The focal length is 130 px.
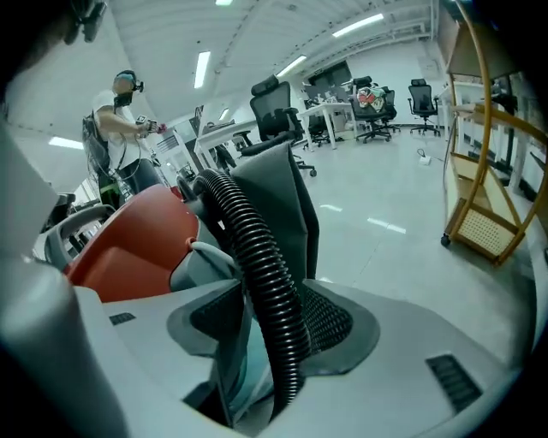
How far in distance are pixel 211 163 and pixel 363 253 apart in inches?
56.65

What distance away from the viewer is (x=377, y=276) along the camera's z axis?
33.1 centimetres

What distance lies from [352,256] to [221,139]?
1542mm

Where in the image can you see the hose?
(247, 249)

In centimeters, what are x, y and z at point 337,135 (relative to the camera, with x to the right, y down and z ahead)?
(150.4, -184.5, 246.7)

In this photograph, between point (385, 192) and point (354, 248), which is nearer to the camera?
point (354, 248)

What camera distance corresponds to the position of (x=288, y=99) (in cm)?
103.5

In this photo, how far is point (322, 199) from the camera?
0.818m

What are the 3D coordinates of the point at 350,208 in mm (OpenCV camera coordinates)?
(434, -48, 646)

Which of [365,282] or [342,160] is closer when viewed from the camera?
[365,282]

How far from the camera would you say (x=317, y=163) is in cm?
152.0

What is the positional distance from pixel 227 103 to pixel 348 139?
5088mm

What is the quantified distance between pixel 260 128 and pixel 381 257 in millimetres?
1592

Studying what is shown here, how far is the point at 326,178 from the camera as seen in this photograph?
1073 mm

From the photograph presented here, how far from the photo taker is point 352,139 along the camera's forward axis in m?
2.310

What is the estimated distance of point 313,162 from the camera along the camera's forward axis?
165.7cm

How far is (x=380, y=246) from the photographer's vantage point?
1.327 ft

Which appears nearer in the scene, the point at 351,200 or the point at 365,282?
the point at 365,282
